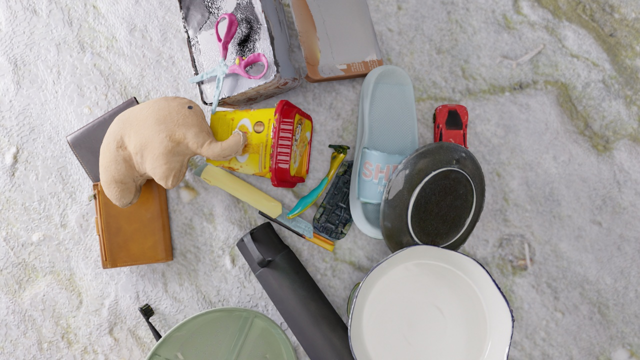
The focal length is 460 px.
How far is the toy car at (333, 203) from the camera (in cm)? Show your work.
Edges: (352, 160), (316, 233)
Real span across the line of sight ≈ 11.8 cm
Apparent span = √((352 - 316)² + (233 - 160)²) = 81 px
Depth = focal length × real span / apparent span = 460 × 11.8 / 81 = 67.0 cm
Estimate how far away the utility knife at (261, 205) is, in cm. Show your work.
Edges: (197, 166), (312, 230)
Real span across the line of sight ≈ 19.2 cm
Apparent span = √((312 - 197)² + (230 - 166)²) = 132 px
Depth = focal length × real span / apparent span = 460 × 19.2 / 132 = 66.9 cm
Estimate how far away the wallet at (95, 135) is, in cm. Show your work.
Edges: (68, 144), (138, 102)
Real span across the line of sight ≈ 12.4 cm
Apparent span = √((138 - 68)² + (144 - 102)²) = 82 px
Depth = focal length × real span / apparent span = 460 × 12.4 / 82 = 69.6 cm
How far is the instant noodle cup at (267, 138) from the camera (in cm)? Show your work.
Edges: (207, 158), (310, 158)
Real span across the line of sight ≈ 14.4 cm
Apparent span = 310 - 207 = 103 px
Depth = focal length × real span / apparent span = 460 × 14.4 / 103 = 64.3 cm
